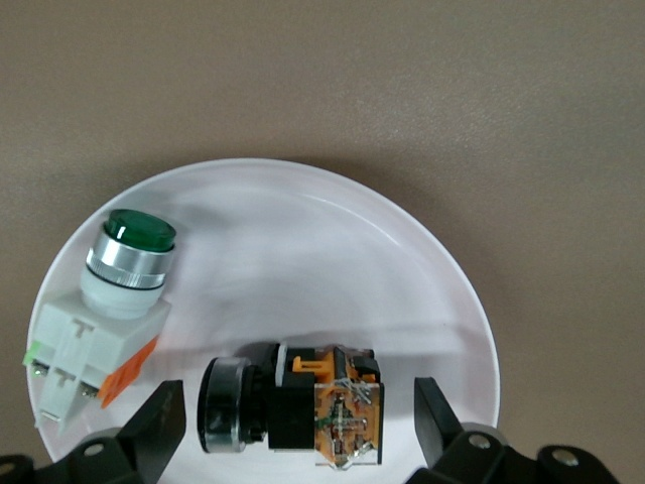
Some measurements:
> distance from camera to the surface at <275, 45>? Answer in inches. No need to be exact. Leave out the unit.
6
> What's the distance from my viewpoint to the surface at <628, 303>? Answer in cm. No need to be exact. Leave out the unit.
16
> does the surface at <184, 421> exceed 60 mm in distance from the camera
yep
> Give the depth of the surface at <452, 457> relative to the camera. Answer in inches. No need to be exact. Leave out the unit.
4
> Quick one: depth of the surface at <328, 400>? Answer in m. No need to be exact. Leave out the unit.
0.14
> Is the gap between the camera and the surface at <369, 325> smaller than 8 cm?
nope
